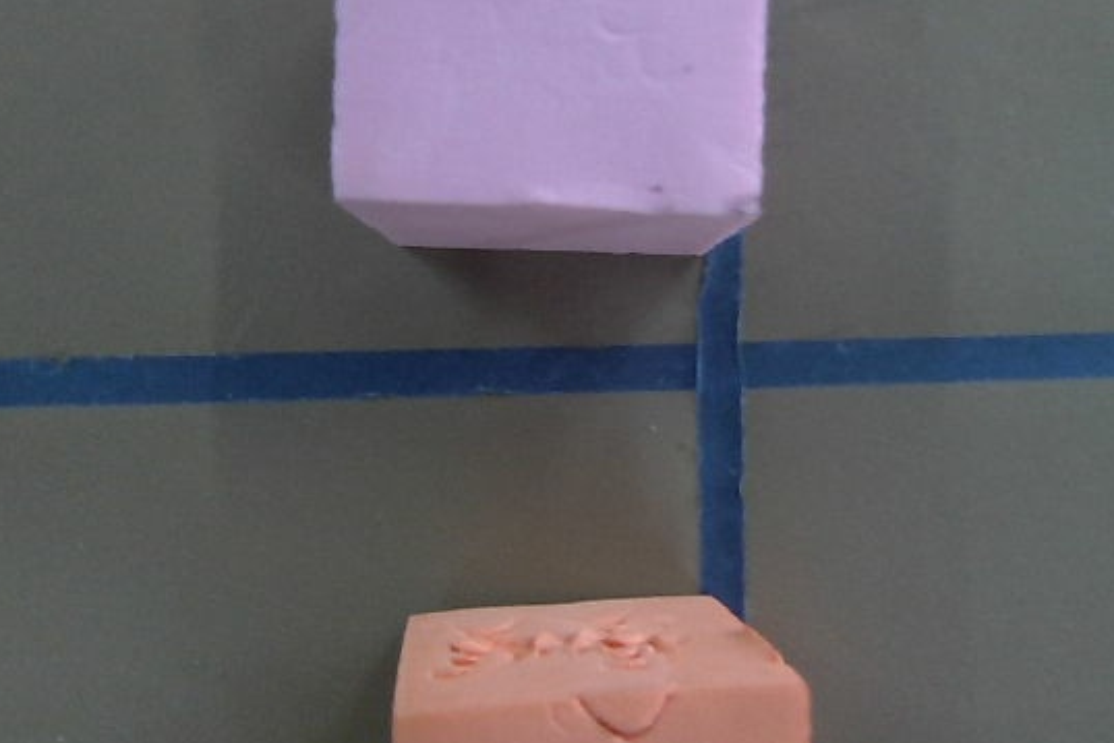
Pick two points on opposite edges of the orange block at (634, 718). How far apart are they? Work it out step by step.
Real span ~ 5.9 cm
Opposite edges: (392, 718), (810, 718)
Apparent span = 810 - 392 = 418 px
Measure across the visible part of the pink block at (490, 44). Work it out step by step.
Real span ~ 6.1 cm
Opposite edges: (336, 41), (765, 52)
Apparent span = sqrt((765 - 336)**2 + (52 - 41)**2) = 429 px
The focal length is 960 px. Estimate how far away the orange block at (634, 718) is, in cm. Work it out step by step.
Depth = focal length * real span / apparent span = 960 * 5.9 / 418 = 13.6 cm
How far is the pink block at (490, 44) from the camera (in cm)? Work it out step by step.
Depth = focal length * real span / apparent span = 960 * 6.1 / 429 = 13.7 cm
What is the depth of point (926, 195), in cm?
20.4
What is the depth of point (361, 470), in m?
0.193
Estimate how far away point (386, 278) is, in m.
0.194
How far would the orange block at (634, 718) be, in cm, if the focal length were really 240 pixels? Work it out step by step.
Depth = focal length * real span / apparent span = 240 * 5.9 / 418 = 3.4 cm
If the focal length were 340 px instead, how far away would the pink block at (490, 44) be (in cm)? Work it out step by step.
Depth = focal length * real span / apparent span = 340 * 6.1 / 429 = 4.8 cm
